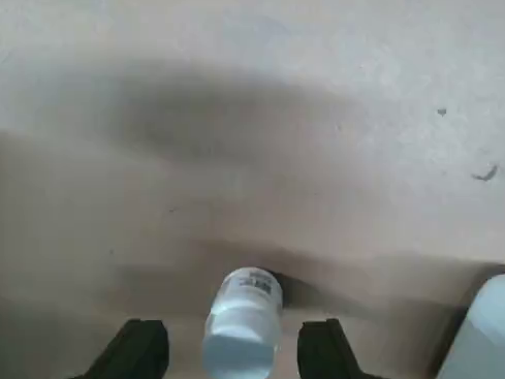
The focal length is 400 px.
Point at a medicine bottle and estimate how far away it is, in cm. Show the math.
Position in the image: (243, 329)
Edges: (206, 323), (279, 334)
Apparent span = √((279 - 206)² + (334 - 323)²) = 74 px
Actual span ≈ 3.0 cm
Depth = focal length × actual span / apparent span = 400 × 3.0 / 74 = 16.2 cm
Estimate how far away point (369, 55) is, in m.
0.18
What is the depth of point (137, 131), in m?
0.19
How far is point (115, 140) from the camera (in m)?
0.20
